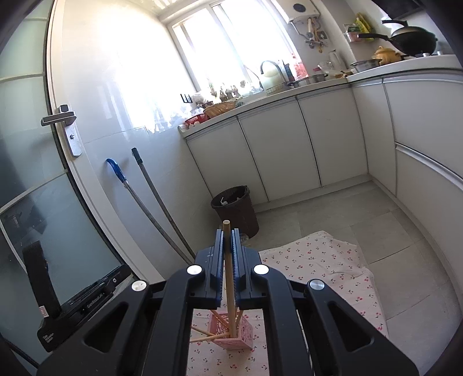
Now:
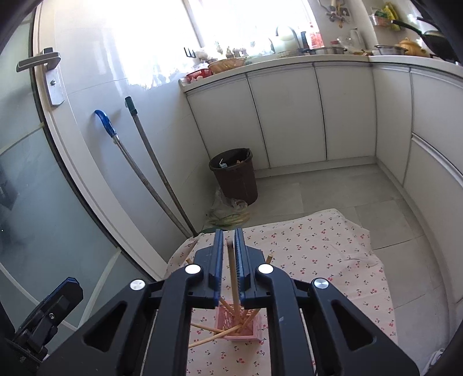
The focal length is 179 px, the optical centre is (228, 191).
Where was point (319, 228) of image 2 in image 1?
[306, 249]
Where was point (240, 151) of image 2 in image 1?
[239, 188]
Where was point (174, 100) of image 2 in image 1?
[175, 146]
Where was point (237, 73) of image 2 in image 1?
[229, 116]
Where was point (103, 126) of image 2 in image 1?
[114, 173]
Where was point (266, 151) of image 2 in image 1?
[263, 186]
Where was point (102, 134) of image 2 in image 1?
[114, 179]
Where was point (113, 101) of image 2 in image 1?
[122, 151]
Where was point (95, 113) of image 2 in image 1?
[107, 161]
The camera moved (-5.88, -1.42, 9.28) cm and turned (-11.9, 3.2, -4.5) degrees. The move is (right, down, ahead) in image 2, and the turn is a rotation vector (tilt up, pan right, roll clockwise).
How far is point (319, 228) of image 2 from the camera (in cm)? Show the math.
In image 1: (306, 249)
Lens distortion: too large to triangulate
Estimated depth ≈ 47.2 cm
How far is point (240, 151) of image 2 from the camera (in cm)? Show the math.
In image 1: (239, 188)
Lens distortion: small
With the camera's turn undone = (239, 188) rotated by (11.9, -3.2, 4.5) degrees = (231, 151)
Parallax in x = 231 − 240 = -9 px, too small to triangulate
Estimated depth ≈ 110.7 cm
